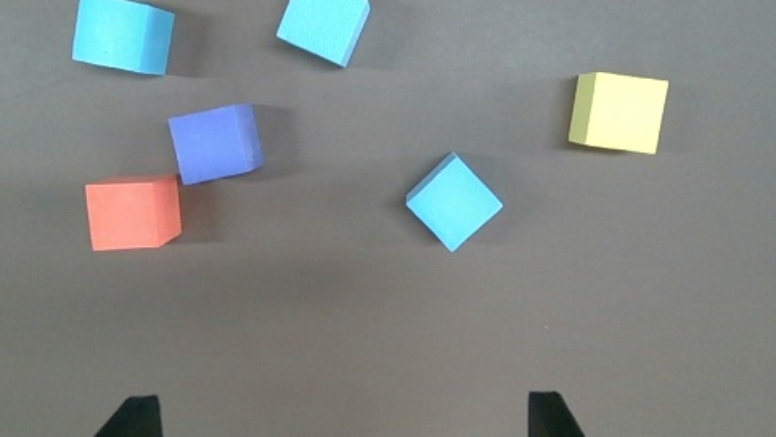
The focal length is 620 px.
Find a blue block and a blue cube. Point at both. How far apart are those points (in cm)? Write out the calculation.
Blue block: pixel (323, 18), depth ≈ 51.8 cm
Blue cube: pixel (216, 142), depth ≈ 53.8 cm
Difference across the image ≈ 13.9 cm
Depth difference = 53.8 - 51.8 = 2.0 cm
Straight-line distance = sqrt(difference across the image^2 + depth difference^2) = sqrt(13.9^2 + 2.0^2) = 14.0 cm
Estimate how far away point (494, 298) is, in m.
0.604
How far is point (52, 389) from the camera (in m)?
0.638
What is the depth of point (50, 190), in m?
0.609
